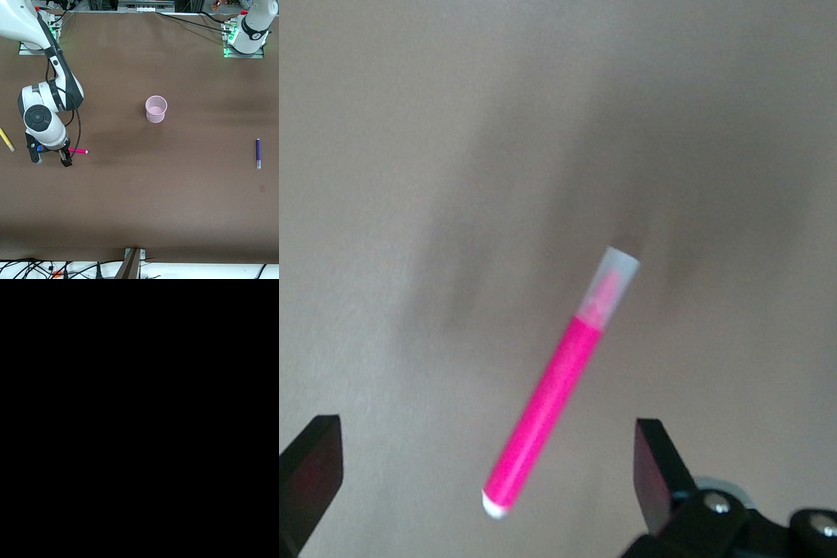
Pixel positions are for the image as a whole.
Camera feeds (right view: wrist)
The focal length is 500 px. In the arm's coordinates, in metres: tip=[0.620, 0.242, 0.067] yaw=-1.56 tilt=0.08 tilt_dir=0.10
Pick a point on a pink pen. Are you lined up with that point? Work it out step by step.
Pink pen: pixel (562, 383)
Spot straight below the gripper: (502, 369)
Offset right in the image ≈ 0.027 m
Offset up in the image ≈ -0.006 m
Image right, in the arm's axes = (cos(yaw), sin(yaw)) = (cos(-1.56), sin(-1.56)) = (0.011, -1.000)
Image up, in the arm's axes = (-sin(yaw), cos(yaw)) = (1.000, 0.011)
Move = offset right × image right + offset up × image up = 0.027 × (0.011, -1.000) + (-0.006) × (1.000, 0.011) = (-0.006, -0.027) m
Target = tip + move = (0.620, 0.242) + (-0.006, -0.027) = (0.614, 0.215) m
Length of the move = √((-0.006)² + (-0.027)²) = 0.028 m
Lined up (within 0.02 m)? 0.028 ≥ 0.02, so no
